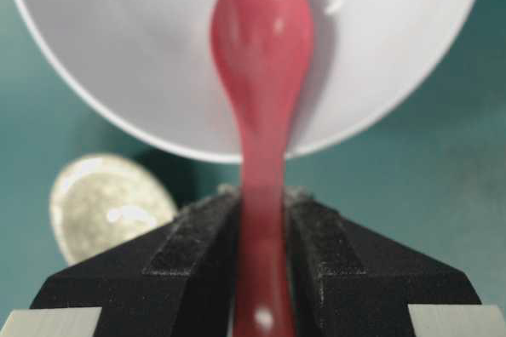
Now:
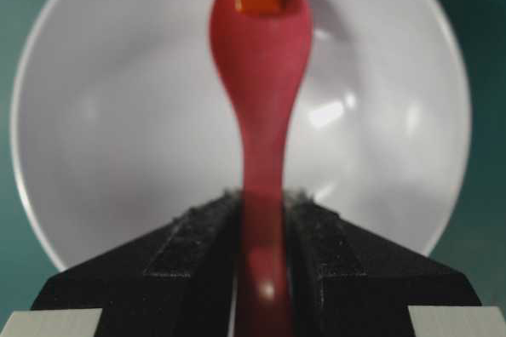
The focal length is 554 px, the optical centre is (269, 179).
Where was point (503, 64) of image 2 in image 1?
out of view
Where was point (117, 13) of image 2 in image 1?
out of view
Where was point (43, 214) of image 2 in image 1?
[37, 11]
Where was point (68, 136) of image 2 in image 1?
out of view
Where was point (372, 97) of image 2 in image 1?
out of view
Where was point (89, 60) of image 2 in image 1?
out of view
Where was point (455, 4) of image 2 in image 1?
out of view
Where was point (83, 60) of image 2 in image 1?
out of view
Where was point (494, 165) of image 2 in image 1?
out of view
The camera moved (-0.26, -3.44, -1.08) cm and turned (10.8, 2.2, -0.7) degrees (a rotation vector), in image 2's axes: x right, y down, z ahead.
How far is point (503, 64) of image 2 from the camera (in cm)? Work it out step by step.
Match in image 1: out of view, so can't triangulate
Depth by eye ≈ 22.6 cm
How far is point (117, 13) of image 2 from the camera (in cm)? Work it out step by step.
Match in image 1: out of view, so can't triangulate
Depth by eye ≈ 20.7 cm
